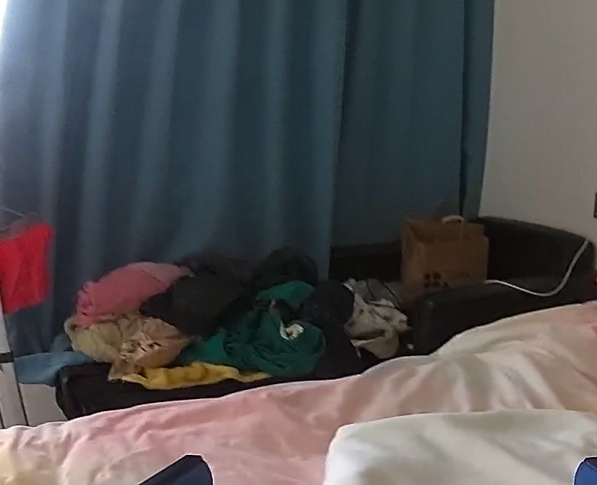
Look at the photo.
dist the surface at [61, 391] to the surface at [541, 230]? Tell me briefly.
~1.56 m

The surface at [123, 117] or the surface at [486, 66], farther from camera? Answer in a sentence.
I think the surface at [486, 66].

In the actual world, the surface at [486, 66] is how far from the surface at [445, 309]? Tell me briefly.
Approximately 1.21 m.

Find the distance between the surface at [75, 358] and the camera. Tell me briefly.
Looks like 1.42 m.

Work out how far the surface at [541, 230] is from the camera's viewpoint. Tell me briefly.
Depth: 1.78 m.

